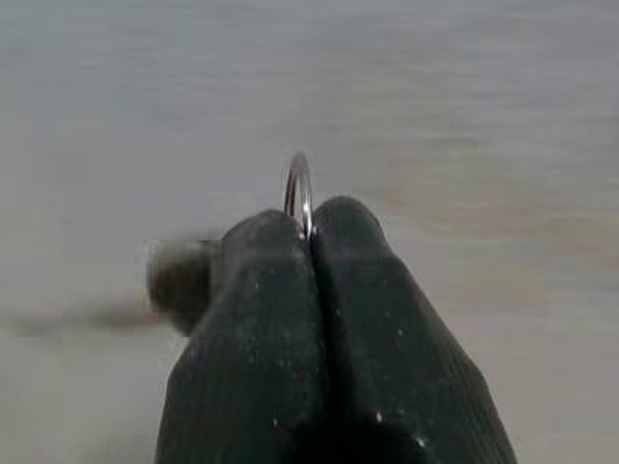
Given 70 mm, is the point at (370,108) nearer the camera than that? Nope.
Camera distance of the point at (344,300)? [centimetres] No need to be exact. It's about 7 cm away.
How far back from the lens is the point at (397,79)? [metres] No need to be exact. The camera is 0.16 m from the point at (397,79).
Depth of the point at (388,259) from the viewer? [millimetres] About 78 mm.
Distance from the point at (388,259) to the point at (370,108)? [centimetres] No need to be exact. I'd say 10 cm.
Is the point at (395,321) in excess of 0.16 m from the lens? Nope.
